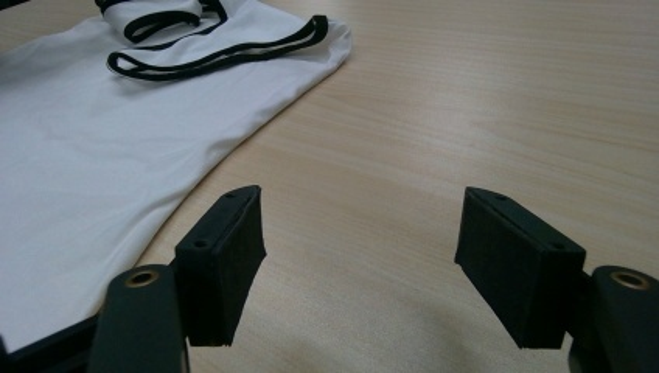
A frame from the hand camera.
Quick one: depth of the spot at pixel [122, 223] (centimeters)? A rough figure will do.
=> 16
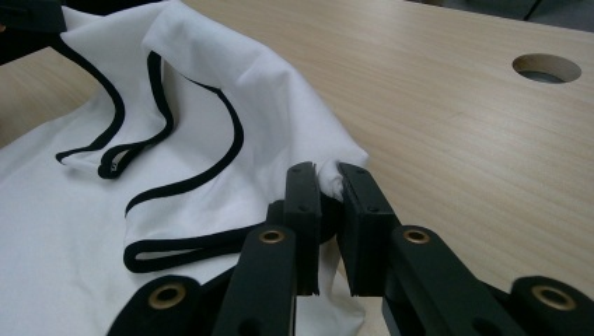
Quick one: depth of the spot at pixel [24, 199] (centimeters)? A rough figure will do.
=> 23
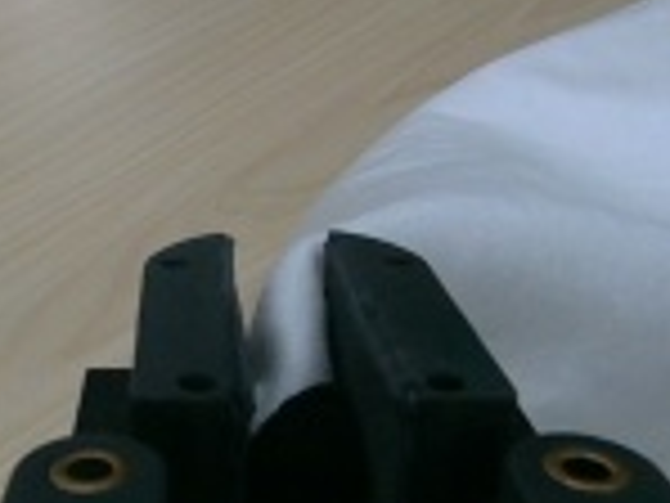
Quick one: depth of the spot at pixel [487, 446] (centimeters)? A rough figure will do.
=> 8
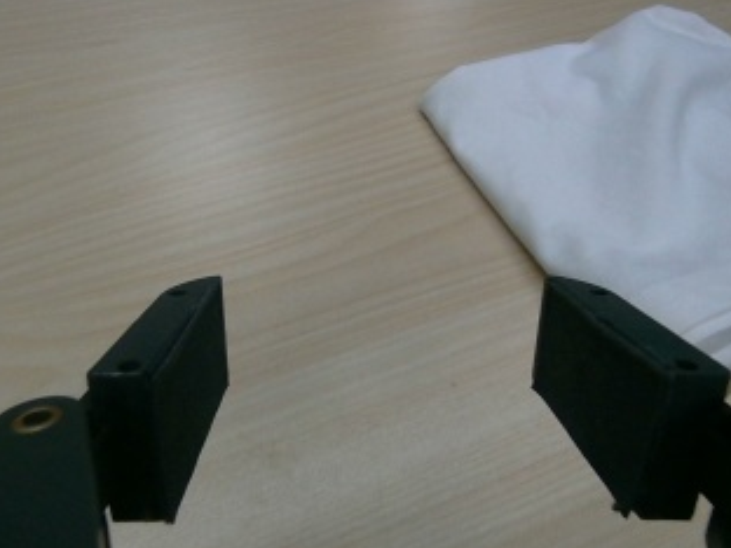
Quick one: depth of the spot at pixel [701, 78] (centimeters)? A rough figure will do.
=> 26
